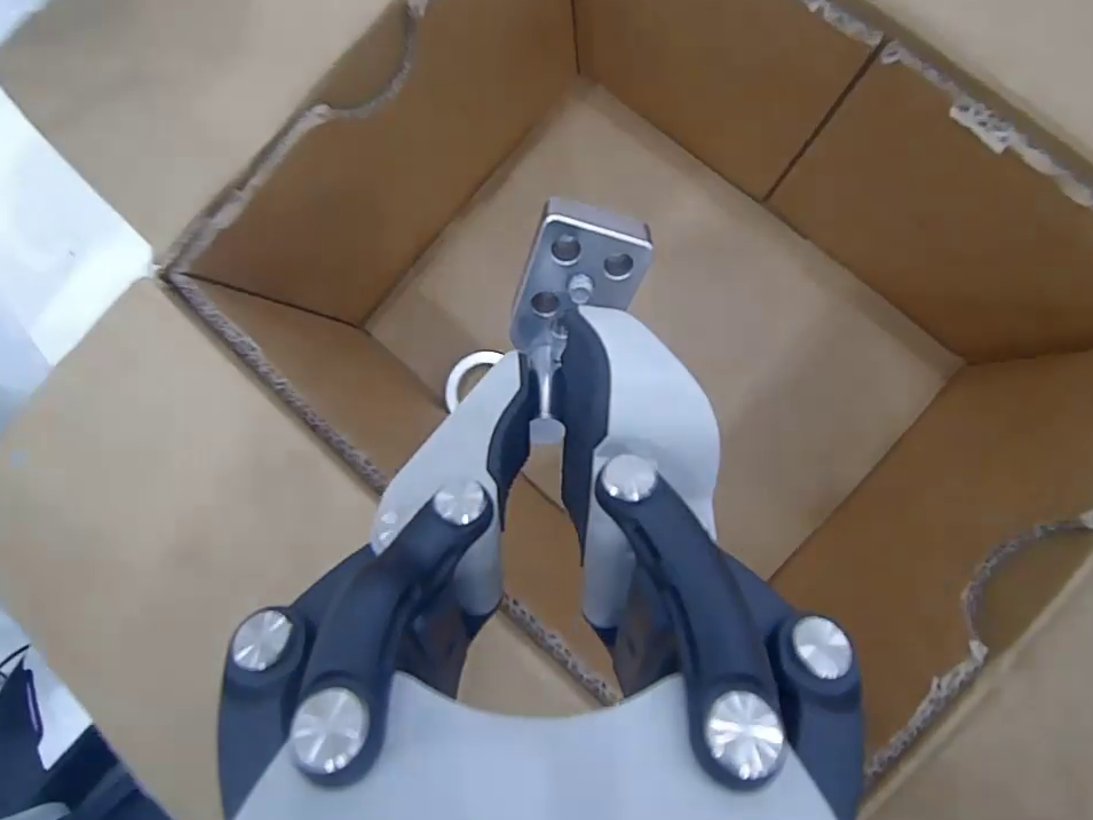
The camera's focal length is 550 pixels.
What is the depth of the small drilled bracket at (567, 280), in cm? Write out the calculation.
True span ≈ 2.7 cm
Opposite edges: (525, 267), (631, 301)
Span in the image = √((631 − 525)² + (301 − 267)²) = 111 px
Depth = focal length × true span ÷ span in the image = 550 × 2.7 ÷ 111 = 13.4 cm
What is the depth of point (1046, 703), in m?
0.145
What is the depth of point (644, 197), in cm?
33.6
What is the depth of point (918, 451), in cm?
27.8
